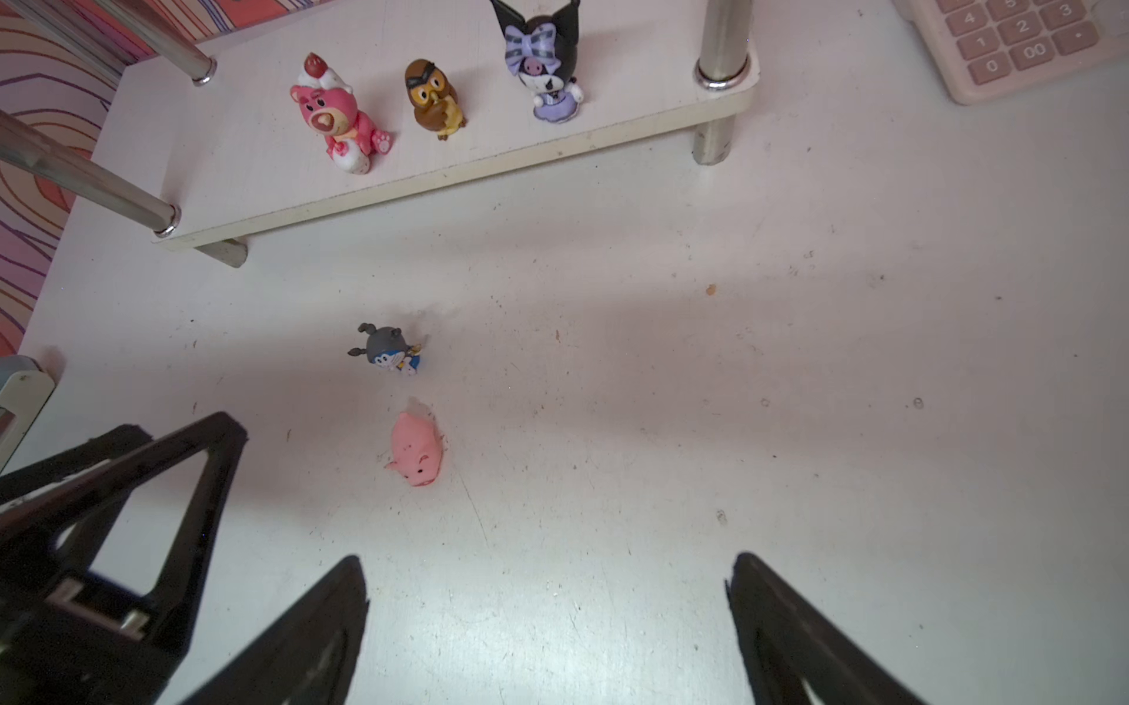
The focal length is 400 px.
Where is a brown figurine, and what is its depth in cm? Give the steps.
Position in the image: (433, 94)
Opposite edges: (414, 105), (455, 91)
Size in the image = sqrt((455 - 414)^2 + (105 - 91)^2) = 43 px
Real size: about 3.0 cm
Depth = focal length * real size / size in the image = 400 * 3.0 / 43 = 27.9 cm
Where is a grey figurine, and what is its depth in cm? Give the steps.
Position in the image: (390, 353)
Opposite edges: (367, 339), (419, 360)
Size in the image = sqrt((419 - 367)^2 + (360 - 339)^2) = 56 px
Real size: about 4.2 cm
Depth = focal length * real size / size in the image = 400 * 4.2 / 56 = 30.0 cm
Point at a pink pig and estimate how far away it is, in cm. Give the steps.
Position in the image: (417, 449)
Opposite edges: (392, 446), (441, 455)
Size in the image = sqrt((441 - 392)^2 + (455 - 446)^2) = 50 px
Real size: about 3.5 cm
Depth = focal length * real size / size in the image = 400 * 3.5 / 50 = 28.0 cm
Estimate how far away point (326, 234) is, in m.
0.39
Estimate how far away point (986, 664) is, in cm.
19.4
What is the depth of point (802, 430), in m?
0.24
